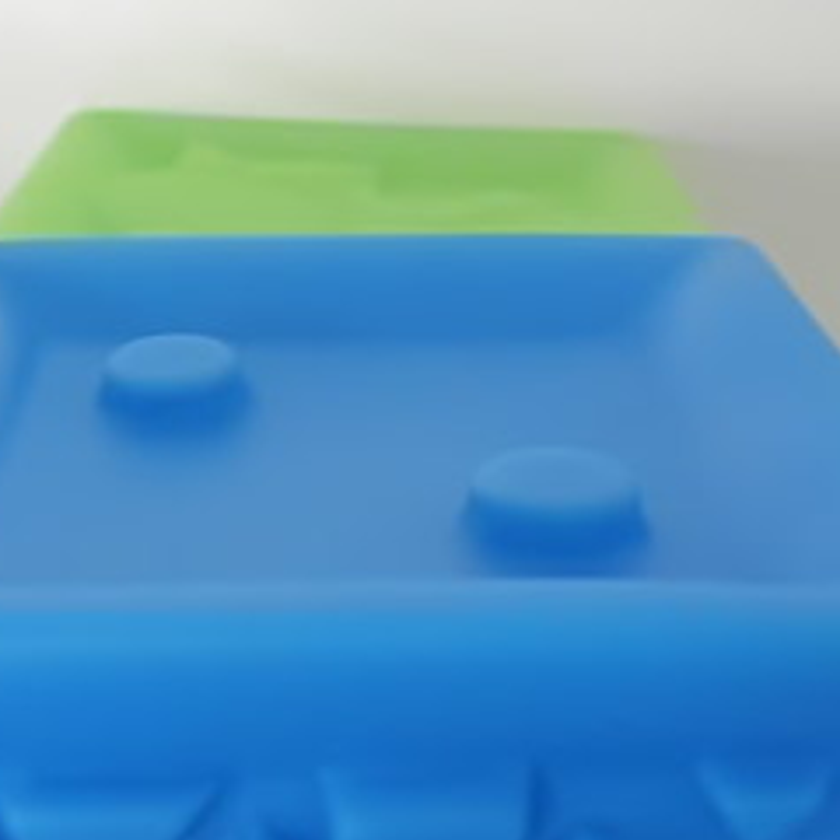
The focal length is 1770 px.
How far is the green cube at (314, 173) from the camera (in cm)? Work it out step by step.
Actual size ≈ 5.5 cm
Endpoints: (25, 175), (669, 171)
Size in pixels = sqrt((669 - 25)^2 + (175 - 171)^2) = 644 px
Depth = focal length * actual size / size in pixels = 1770 * 5.5 / 644 = 15.1 cm
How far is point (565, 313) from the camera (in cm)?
10.5
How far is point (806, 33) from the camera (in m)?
0.16
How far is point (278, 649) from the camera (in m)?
0.07
